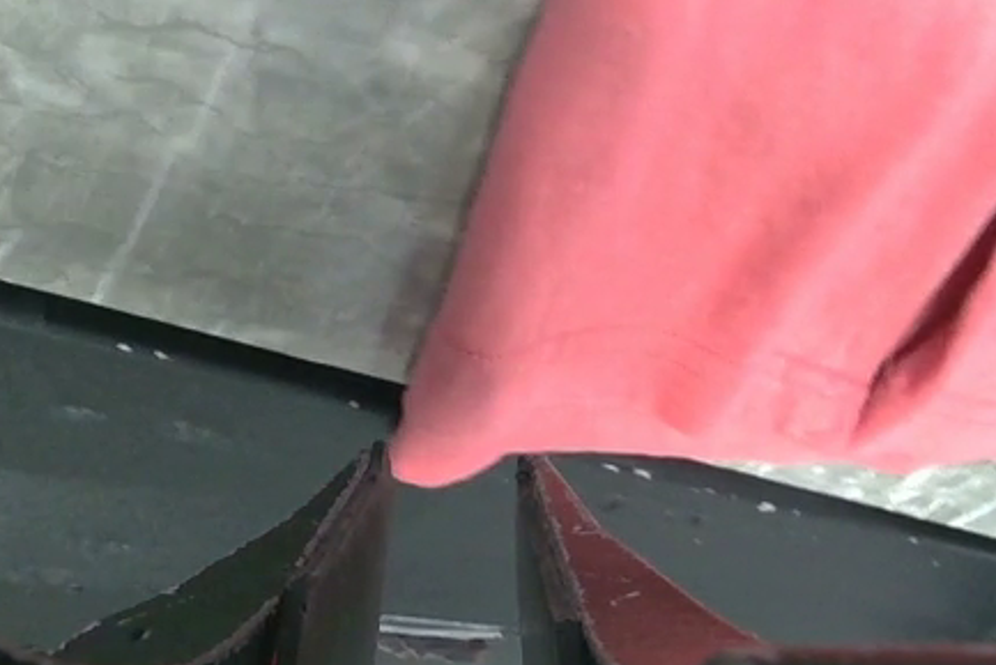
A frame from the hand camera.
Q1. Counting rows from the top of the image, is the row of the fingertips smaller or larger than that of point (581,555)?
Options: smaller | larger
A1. smaller

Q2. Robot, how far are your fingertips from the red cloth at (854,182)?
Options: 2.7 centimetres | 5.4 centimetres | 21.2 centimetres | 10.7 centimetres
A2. 10.7 centimetres

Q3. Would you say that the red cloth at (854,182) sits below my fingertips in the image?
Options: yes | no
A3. no

